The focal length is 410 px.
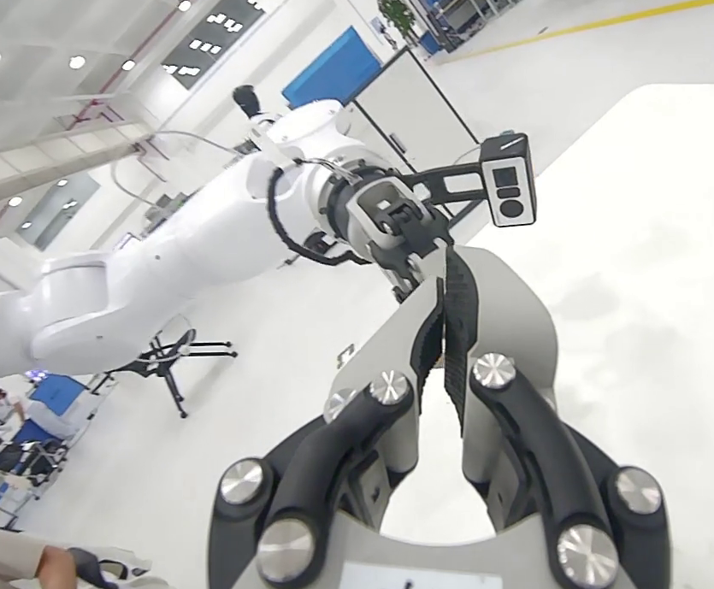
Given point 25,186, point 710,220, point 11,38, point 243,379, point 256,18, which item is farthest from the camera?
point 256,18

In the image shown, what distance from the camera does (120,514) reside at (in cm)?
349.3

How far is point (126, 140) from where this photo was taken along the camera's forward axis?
6.450 m

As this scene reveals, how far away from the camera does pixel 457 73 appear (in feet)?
16.415

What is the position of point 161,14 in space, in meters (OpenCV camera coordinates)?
(-2.899, -4.145, 6.011)

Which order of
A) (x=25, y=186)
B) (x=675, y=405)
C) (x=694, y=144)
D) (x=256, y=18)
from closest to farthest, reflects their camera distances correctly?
(x=675, y=405), (x=694, y=144), (x=25, y=186), (x=256, y=18)

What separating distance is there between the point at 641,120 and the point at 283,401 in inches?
101.31

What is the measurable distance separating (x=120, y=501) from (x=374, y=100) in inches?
149.88

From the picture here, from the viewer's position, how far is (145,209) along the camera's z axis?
6354 mm

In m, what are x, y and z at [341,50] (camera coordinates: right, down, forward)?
(-0.081, -1.420, 2.297)

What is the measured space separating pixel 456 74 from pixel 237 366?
4400 mm

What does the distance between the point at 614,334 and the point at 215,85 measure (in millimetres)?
7149

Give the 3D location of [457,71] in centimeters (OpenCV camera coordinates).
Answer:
(135.4, -297.3, 505.9)

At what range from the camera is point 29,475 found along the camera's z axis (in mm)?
5074

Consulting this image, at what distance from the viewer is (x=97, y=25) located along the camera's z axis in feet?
17.567

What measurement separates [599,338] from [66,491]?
20.941 ft

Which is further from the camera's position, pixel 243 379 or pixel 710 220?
pixel 243 379

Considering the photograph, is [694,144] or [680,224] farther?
[694,144]

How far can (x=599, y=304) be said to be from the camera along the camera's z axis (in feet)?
1.064

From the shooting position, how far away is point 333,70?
2321 millimetres

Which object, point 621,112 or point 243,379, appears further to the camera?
point 243,379

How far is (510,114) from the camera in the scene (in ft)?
9.855

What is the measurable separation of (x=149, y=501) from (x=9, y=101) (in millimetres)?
5193
